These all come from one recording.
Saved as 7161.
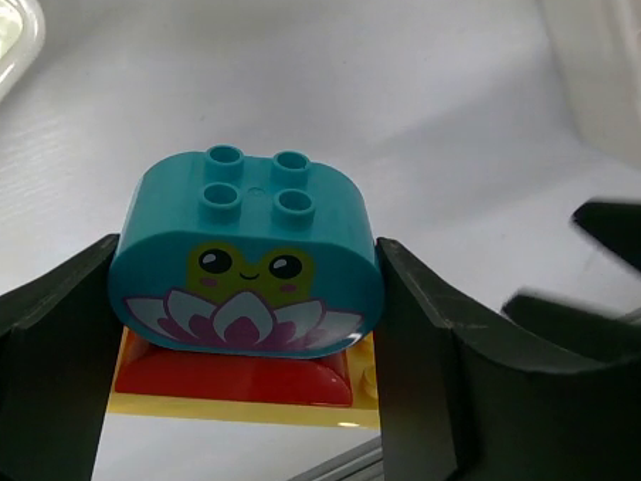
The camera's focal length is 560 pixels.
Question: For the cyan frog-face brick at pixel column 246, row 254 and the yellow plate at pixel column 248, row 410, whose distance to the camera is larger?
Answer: the yellow plate

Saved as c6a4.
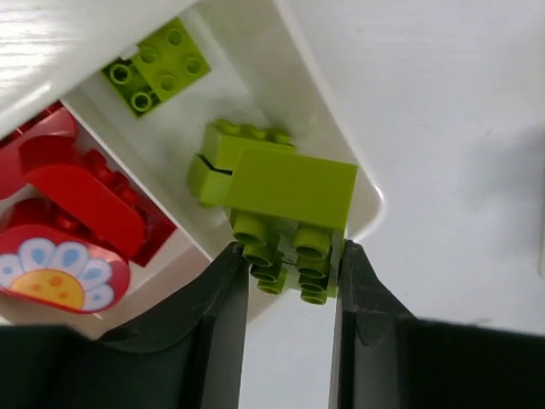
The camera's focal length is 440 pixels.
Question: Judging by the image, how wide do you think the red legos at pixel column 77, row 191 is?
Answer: around 2.5 centimetres

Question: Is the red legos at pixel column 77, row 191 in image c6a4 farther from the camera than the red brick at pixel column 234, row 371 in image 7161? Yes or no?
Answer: yes

